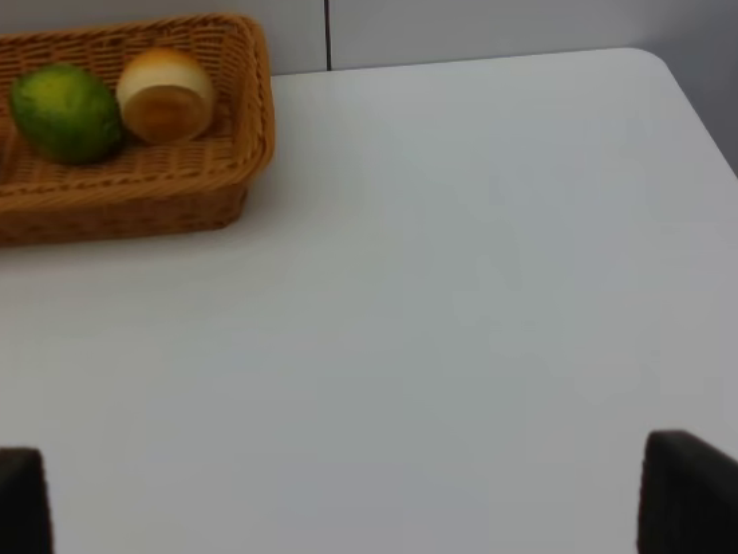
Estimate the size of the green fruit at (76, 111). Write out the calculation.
Physical span ≈ 6.7 cm
Edges: (22, 134), (113, 96)
Span in the image = √((113 - 22)² + (134 - 96)²) = 99 px
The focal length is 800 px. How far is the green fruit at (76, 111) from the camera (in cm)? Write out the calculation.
Distance from the camera = focal length × physical span / span in the image = 800 × 6.7 / 99 = 54.1 cm
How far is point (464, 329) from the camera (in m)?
0.474
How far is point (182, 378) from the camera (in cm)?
46.2
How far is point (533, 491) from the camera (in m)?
0.400
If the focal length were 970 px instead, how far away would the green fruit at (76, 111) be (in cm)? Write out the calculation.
Distance from the camera = focal length × physical span / span in the image = 970 × 6.7 / 99 = 65.6 cm
